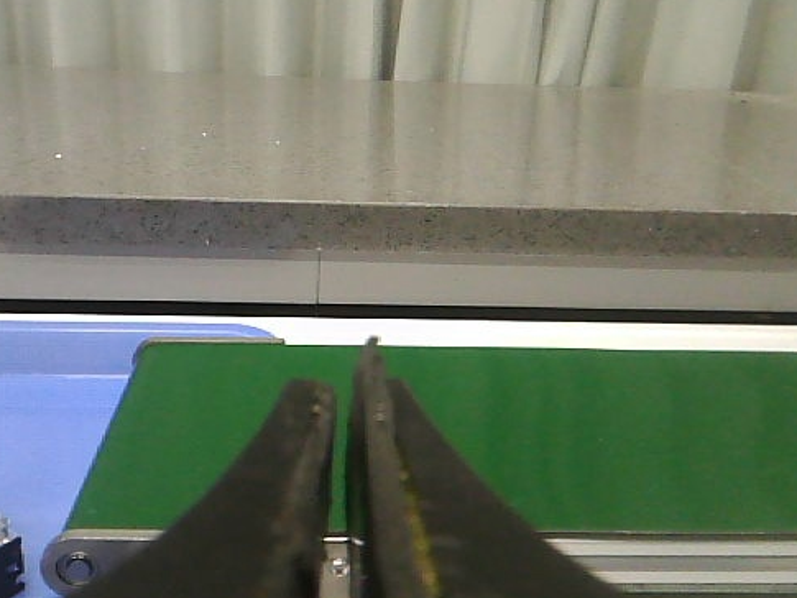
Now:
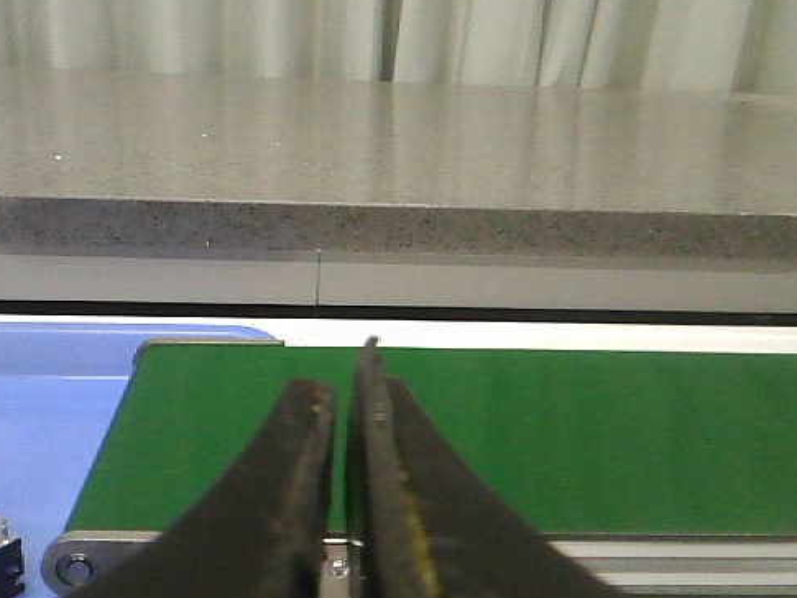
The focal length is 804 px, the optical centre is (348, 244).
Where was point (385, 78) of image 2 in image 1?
[385, 76]
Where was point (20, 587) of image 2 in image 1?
[20, 586]
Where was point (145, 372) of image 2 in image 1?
[144, 371]
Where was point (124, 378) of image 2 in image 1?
[123, 377]
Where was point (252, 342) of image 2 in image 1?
[251, 341]
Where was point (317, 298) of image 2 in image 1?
[317, 296]
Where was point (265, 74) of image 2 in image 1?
[265, 73]
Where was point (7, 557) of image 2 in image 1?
[7, 556]
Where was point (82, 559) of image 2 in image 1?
[82, 557]
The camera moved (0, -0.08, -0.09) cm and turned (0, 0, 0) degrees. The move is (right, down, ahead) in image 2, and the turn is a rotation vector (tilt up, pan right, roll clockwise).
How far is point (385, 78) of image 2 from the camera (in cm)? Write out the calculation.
Same point in image 1: (385, 76)
Lens distortion: small
Without the rotation = (385, 76) rotated by (0, 0, 0) degrees = (385, 76)
Shift in y = 76 - 78 = -2 px, too small to triangulate
Estimated depth ~ 120.0 cm
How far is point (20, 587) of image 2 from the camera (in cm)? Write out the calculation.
Same point in image 1: (20, 586)
Lens distortion: small
Without the rotation = (20, 586) rotated by (0, 0, 0) degrees = (20, 586)
Shift in y = 586 - 587 = -1 px, too small to triangulate
Estimated depth ~ 35.5 cm
